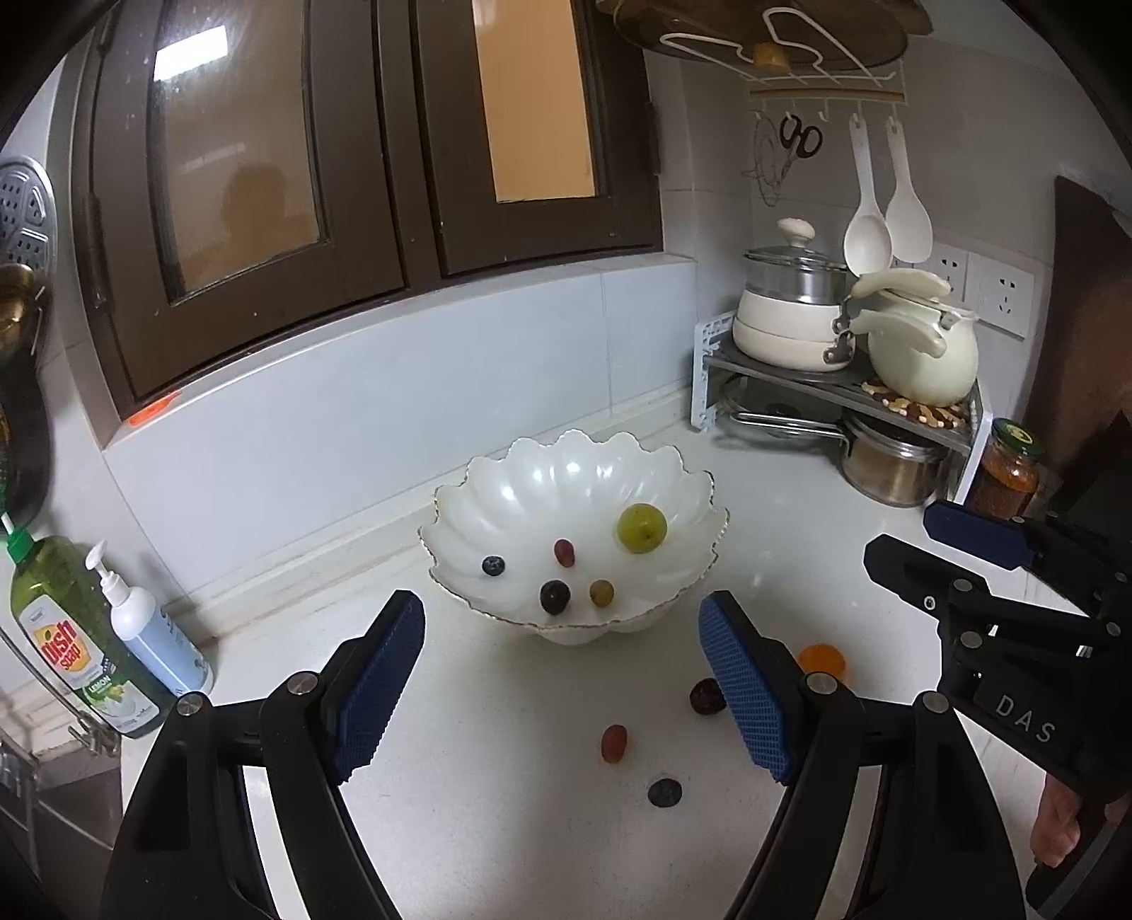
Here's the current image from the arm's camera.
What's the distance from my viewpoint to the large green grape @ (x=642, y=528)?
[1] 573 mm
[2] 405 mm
2
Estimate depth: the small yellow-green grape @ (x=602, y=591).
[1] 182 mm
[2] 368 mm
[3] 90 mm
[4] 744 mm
2
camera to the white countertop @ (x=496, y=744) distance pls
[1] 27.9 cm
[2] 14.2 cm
1
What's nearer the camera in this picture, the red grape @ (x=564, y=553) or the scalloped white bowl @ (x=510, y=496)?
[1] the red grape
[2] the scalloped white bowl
1
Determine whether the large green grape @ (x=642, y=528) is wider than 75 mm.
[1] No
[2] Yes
1
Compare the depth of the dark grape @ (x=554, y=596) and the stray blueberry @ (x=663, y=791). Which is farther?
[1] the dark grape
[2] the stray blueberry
1
